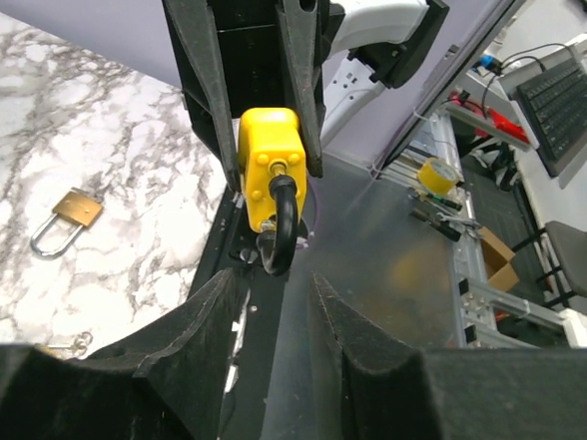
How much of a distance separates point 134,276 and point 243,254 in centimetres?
17.9

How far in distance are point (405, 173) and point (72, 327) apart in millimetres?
817

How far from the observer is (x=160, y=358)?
2.63 inches

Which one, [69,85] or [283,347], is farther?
[69,85]

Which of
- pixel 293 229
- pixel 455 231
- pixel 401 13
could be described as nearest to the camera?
pixel 293 229

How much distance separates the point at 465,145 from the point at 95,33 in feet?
4.81

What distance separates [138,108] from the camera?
2.576 ft

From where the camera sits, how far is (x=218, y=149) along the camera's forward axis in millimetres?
209

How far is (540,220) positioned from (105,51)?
9.038 feet

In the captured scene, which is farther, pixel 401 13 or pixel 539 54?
pixel 539 54

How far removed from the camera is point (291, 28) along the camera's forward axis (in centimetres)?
18.3

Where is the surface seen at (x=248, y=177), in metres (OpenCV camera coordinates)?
(-0.019, -0.018, 0.163)

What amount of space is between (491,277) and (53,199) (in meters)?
1.29

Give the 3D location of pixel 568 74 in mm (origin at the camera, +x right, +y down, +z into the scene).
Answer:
(489, -259, 704)

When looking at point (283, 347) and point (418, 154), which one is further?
point (418, 154)

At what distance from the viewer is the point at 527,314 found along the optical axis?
85.4 centimetres

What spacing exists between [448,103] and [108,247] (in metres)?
1.14

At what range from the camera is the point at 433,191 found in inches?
39.26

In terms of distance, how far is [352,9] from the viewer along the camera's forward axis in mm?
373

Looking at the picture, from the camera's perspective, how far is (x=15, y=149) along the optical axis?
0.63 metres

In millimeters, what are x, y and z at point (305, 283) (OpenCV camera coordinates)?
(22, 114, 694)

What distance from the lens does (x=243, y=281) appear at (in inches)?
25.44

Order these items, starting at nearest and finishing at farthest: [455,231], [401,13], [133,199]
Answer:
[401,13], [133,199], [455,231]
